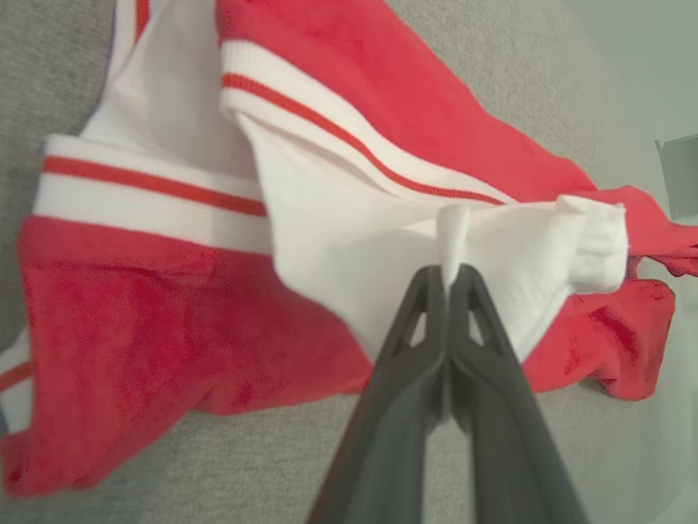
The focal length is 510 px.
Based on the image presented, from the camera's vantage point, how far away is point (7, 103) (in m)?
0.122

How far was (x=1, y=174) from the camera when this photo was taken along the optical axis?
121 millimetres

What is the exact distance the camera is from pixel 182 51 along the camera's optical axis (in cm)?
14.2

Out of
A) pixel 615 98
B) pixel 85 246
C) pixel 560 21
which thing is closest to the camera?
pixel 85 246

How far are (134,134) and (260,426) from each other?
3.51 inches

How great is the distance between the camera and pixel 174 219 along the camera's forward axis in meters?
0.119

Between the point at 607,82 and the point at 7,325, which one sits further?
the point at 607,82

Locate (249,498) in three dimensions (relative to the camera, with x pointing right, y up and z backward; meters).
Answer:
(-0.029, -0.070, -0.157)

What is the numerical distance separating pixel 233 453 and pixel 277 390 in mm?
23

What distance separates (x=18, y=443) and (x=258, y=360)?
0.053 metres

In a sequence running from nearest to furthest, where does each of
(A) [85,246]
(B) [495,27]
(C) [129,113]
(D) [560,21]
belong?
(A) [85,246] → (C) [129,113] → (B) [495,27] → (D) [560,21]

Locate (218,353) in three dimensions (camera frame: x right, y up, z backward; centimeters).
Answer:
(-3.2, -2.3, -13.4)

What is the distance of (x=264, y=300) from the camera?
5.57 inches

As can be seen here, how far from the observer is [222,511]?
0.151 m

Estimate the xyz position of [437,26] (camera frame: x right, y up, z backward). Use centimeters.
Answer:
(4.3, 11.5, -24.2)

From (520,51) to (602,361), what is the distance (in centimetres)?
20.6

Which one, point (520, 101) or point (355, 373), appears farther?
point (520, 101)

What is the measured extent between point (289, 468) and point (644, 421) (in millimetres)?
390

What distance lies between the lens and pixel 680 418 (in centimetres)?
52.5

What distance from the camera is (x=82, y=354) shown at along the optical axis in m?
0.109

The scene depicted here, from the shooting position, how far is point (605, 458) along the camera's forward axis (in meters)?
0.349

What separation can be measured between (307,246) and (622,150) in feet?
1.448

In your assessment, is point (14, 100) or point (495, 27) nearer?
point (14, 100)
